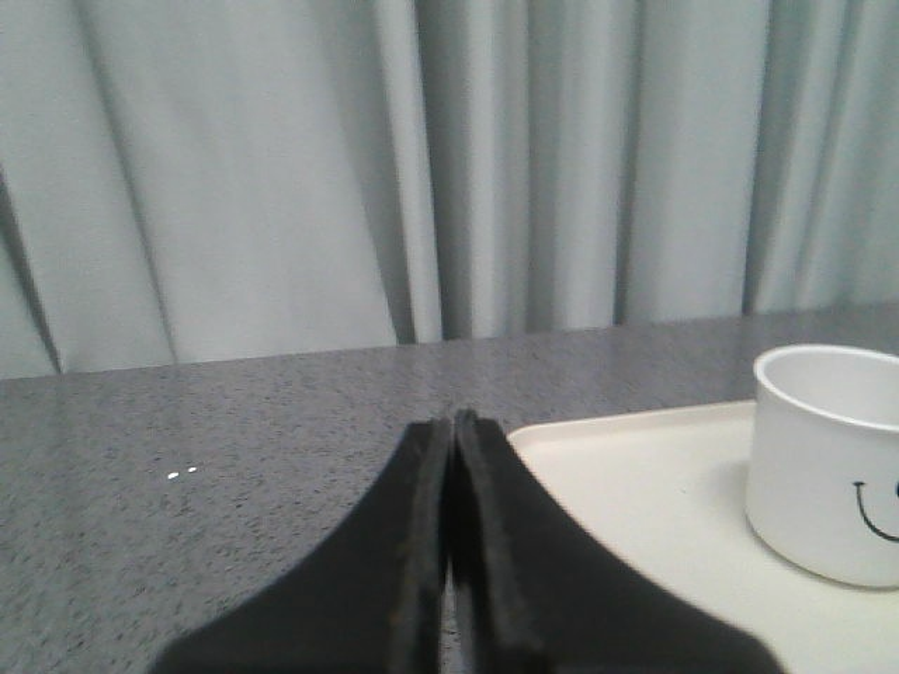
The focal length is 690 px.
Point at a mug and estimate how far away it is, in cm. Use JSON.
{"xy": [822, 487], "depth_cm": 31.2}
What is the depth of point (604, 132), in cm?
60.6
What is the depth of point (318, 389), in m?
0.535
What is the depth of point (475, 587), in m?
0.082
